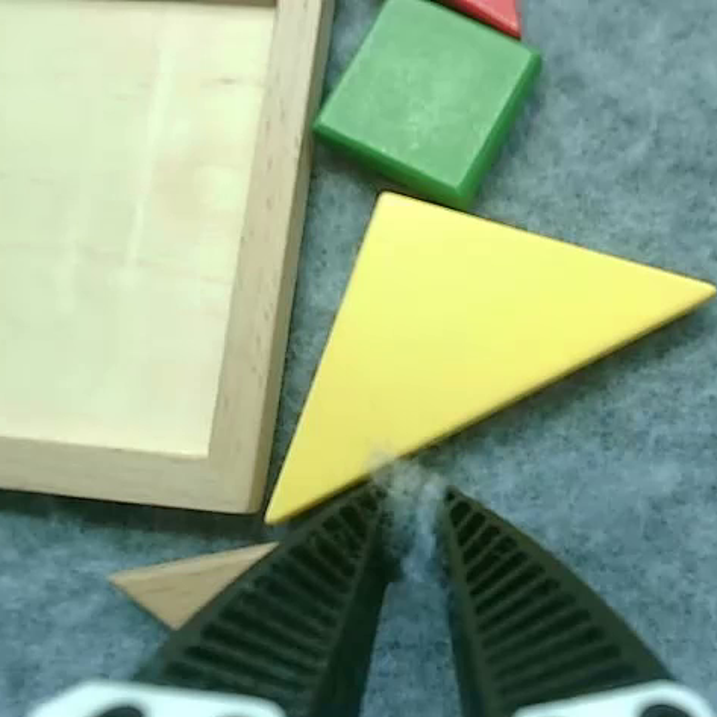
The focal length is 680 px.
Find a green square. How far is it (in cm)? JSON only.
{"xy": [429, 99], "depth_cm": 13.8}
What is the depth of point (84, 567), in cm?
13.7
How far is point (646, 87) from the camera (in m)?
0.15
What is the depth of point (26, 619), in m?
0.14
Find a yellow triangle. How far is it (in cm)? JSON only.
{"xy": [458, 341], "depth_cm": 13.0}
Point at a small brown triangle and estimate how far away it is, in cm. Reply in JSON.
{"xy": [193, 582], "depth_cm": 12.7}
